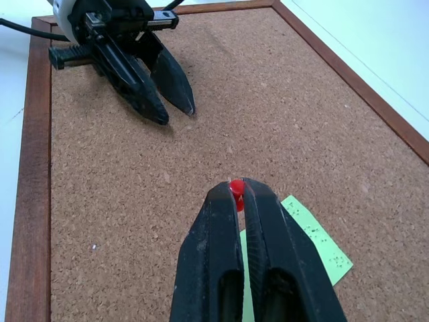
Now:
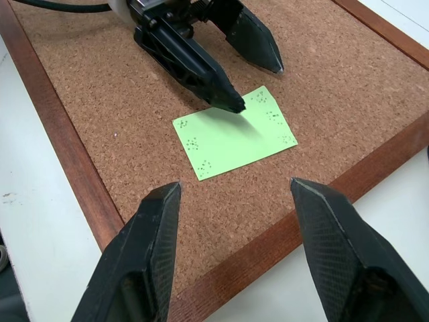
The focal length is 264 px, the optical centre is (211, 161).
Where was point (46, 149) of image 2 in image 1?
[7, 240]
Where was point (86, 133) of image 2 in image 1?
[60, 234]
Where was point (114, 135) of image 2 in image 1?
[93, 247]
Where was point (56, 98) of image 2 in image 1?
[47, 177]
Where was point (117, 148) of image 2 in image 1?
[89, 268]
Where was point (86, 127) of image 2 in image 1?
[63, 224]
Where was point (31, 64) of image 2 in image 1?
[40, 128]
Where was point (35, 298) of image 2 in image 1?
out of view
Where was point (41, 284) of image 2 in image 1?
out of view
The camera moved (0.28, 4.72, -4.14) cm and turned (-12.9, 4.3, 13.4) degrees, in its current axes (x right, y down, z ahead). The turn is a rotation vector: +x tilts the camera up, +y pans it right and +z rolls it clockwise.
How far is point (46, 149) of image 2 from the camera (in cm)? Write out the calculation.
Match in image 1: (7, 240)
Lens distortion: small
Without the rotation = (7, 240) rotated by (12.9, -4.3, -13.4) degrees = (5, 228)
Shift in y = 228 - 149 = 79 px
Pixels from centre = 228 - 161 = 67 px
Depth = (focal length * move down - pixels from centre * move ahead) / shift = (264 * 4.72 - 67 * (-4.14)) / 79 = (1246.08 - (-277.38)) / 79 = 1523.46 / 79 = 19.3 cm
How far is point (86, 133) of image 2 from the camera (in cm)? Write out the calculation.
Match in image 1: (60, 234)
Lens distortion: small
Without the rotation = (60, 234) rotated by (12.9, -4.3, -13.4) degrees = (56, 210)
Shift in y = 210 - 133 = 77 px
Pixels from centre = 210 - 161 = 49 px
Depth = (focal length * move down - pixels from centre * move ahead) / shift = (264 * 4.72 - 49 * (-4.14)) / 77 = (1246.08 - (-202.86)) / 77 = 1448.94 / 77 = 18.8 cm
